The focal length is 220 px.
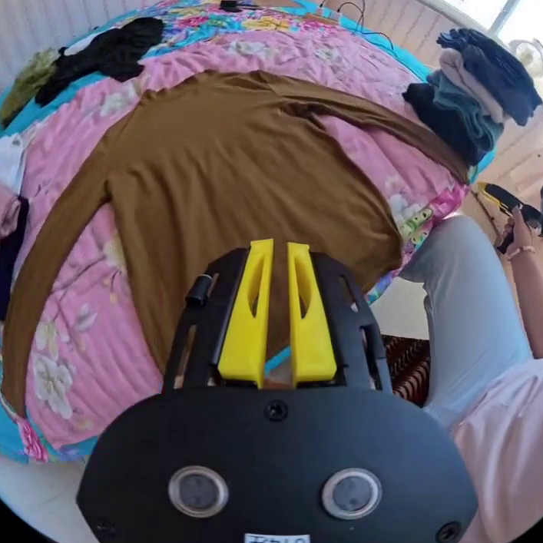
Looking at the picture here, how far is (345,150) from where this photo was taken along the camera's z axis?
394 mm

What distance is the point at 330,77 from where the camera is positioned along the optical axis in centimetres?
47.2

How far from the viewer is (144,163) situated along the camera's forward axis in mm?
348

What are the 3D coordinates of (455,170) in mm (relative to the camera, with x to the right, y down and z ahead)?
(546, -279, 442)

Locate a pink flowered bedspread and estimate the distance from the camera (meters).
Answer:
(144, 356), 0.298 meters

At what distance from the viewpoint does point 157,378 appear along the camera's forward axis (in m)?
0.299

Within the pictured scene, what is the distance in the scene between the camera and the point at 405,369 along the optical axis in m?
0.429

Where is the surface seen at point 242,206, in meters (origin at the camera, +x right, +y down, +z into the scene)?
(-0.050, -0.109, 0.350)

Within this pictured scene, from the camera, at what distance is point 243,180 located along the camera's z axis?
359mm

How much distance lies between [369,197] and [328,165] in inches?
4.11

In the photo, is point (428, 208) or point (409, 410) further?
point (428, 208)

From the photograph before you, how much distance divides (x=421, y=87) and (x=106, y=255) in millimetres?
967

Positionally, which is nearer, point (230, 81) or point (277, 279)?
point (277, 279)

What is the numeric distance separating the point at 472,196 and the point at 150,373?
225.9 cm

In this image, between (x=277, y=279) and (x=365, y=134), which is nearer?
(x=277, y=279)

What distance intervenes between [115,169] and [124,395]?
41.1 cm

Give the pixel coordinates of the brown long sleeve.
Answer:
(236, 173)

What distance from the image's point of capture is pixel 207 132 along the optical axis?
380 mm

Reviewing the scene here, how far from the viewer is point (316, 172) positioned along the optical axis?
0.379 m
